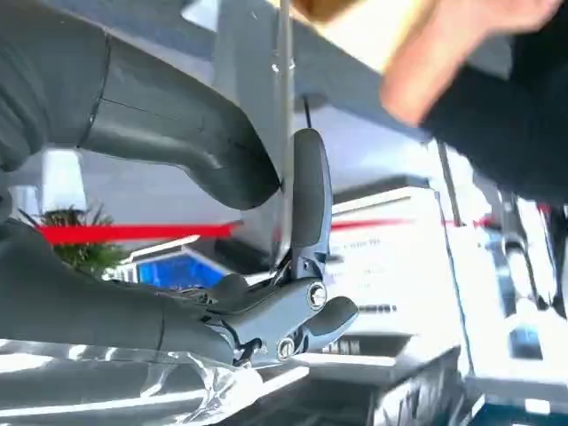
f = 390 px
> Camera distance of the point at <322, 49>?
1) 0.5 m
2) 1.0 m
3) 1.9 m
3) 1.9 m
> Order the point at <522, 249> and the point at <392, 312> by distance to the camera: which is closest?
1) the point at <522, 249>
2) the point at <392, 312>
1) the point at <522, 249>
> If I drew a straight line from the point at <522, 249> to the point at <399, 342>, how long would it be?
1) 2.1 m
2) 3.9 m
2) 3.9 m
